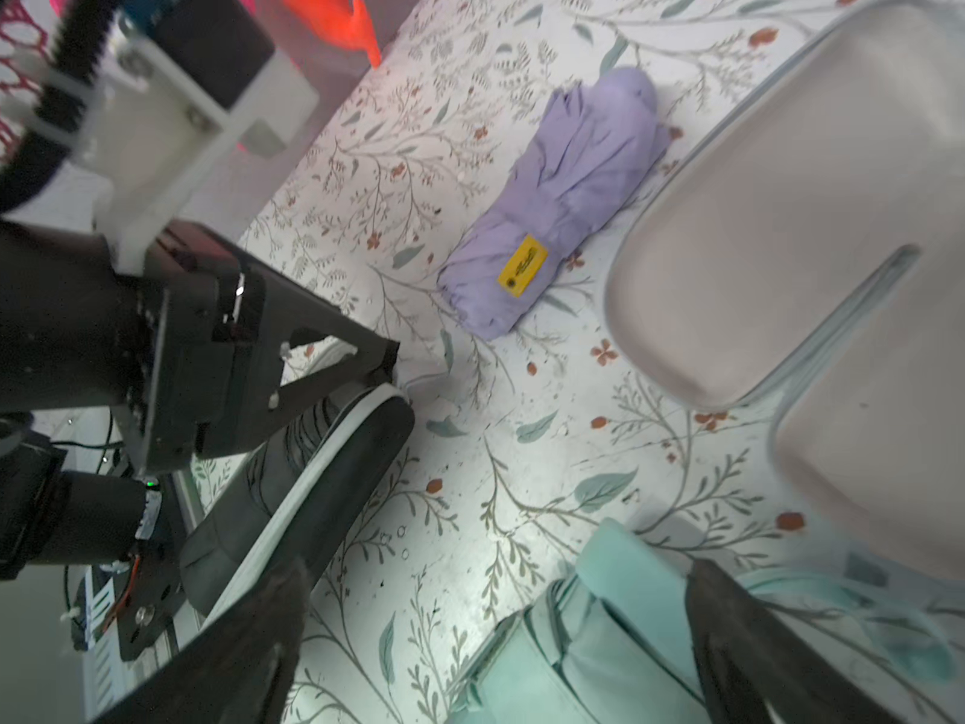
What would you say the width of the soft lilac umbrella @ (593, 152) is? Roughly 59 millimetres.
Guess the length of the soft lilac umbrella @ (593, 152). Roughly 166 millimetres.
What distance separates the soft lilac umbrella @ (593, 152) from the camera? Roughly 219 millimetres.
